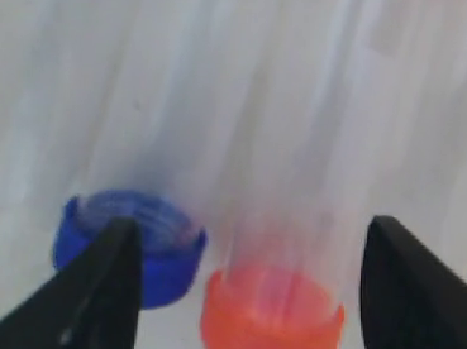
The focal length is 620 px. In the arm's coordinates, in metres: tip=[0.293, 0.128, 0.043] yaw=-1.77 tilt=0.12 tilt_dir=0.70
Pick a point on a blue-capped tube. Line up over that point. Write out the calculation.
Blue-capped tube: at (155, 257)
Spot straight below the gripper: (269, 168)
Offset right in the picture: about -0.024 m
Offset up in the picture: about -0.011 m
Picture right, in the arm's axes = (cos(yaw), sin(yaw)) = (cos(-1.77), sin(-1.77)) = (-0.198, -0.980)
Picture up, in the arm's axes = (-sin(yaw), cos(yaw)) = (0.980, -0.198)
Move = offset right * picture right + offset up * picture up = -0.024 * (-0.198, -0.980) + (-0.011) * (0.980, -0.198) = (-0.006, 0.026) m
Target = tip + move = (0.293, 0.128) + (-0.006, 0.026) = (0.287, 0.154) m
Distance to move = sqrt((-0.006)^2 + 0.026^2) = 0.027 m
Lined up before the move (within 0.02 m)? 0.027 >= 0.02, so no
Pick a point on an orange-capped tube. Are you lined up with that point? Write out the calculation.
Orange-capped tube: at (270, 325)
Spot straight below the gripper: (269, 168)
Offset right in the picture: about 0.003 m
Offset up in the picture: about -0.028 m
Picture right, in the arm's axes = (cos(yaw), sin(yaw)) = (cos(-1.77), sin(-1.77)) = (-0.198, -0.980)
Picture up, in the arm's axes = (-sin(yaw), cos(yaw)) = (0.980, -0.198)
Move = offset right * picture right + offset up * picture up = 0.003 * (-0.198, -0.980) + (-0.028) * (0.980, -0.198) = (-0.028, 0.003) m
Target = tip + move = (0.293, 0.128) + (-0.028, 0.003) = (0.265, 0.131) m
Distance to move = sqrt((-0.028)^2 + 0.003^2) = 0.028 m
Lined up (within 0.02 m)? 0.028 >= 0.02, so no
